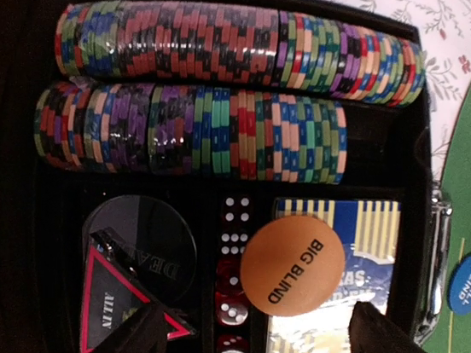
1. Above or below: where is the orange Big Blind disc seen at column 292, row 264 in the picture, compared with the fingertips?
above
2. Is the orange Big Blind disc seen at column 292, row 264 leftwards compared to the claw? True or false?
false
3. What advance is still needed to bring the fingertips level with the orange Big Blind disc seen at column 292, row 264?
around 0.030 m
